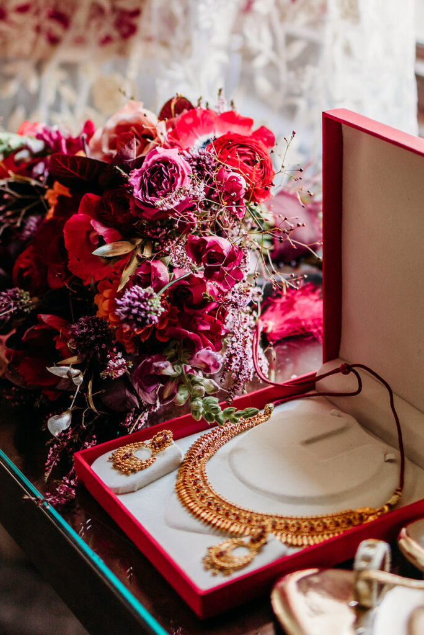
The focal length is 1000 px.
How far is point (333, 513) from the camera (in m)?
0.705
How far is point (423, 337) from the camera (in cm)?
74.9
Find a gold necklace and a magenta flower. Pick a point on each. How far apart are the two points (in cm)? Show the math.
Gold necklace: pixel (249, 518), depth ≈ 69.7 cm
Magenta flower: pixel (162, 184), depth ≈ 76.1 cm
Difference across the image ≈ 25.0 cm
Depth difference = 76.1 − 69.7 = 6.4 cm
Total distance = √(difference across the image² + depth difference²) = √(25.0² + 6.4²) = 25.8 cm
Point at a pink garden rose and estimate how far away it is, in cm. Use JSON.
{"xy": [127, 125], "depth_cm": 86.5}
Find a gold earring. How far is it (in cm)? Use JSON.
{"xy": [134, 461], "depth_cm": 73.5}
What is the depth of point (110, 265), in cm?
78.4
